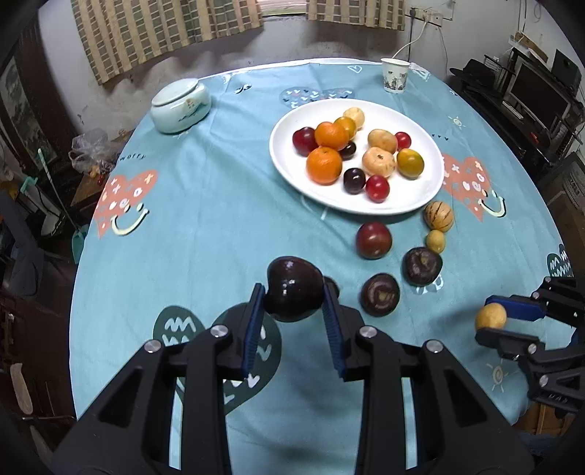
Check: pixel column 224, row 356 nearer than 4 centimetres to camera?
No
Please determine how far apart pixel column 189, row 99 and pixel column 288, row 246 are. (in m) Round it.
0.35 metres
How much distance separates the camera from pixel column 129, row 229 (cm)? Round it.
27 centimetres
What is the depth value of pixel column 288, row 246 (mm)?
248 millimetres
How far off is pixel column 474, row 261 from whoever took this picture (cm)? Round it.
22 centimetres
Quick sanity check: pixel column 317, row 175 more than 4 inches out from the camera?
Yes
